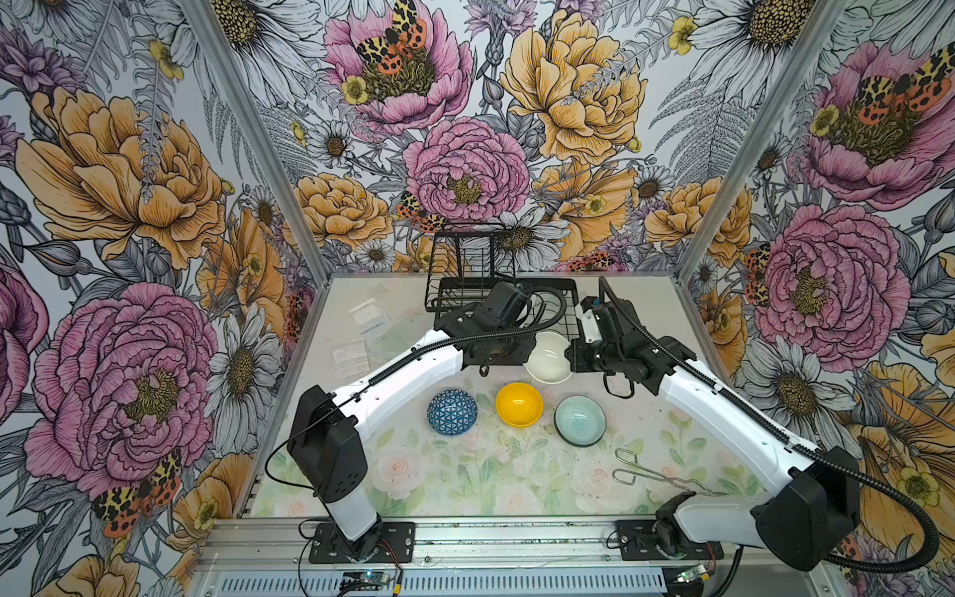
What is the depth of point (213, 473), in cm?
78.0
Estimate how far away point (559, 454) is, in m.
0.869
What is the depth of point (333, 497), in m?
0.468
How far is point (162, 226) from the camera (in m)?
0.656
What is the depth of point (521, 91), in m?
0.859
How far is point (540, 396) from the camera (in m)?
0.896
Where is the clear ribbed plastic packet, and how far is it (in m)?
(353, 349), 1.059 m
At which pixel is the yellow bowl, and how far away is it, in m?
(520, 405), 0.924 m
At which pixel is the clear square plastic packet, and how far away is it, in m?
(370, 319), 1.122 m
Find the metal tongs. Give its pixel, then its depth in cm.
(629, 477), 83.9 cm
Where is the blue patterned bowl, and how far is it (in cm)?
(452, 412), 92.2 cm
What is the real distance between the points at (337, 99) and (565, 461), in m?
0.978
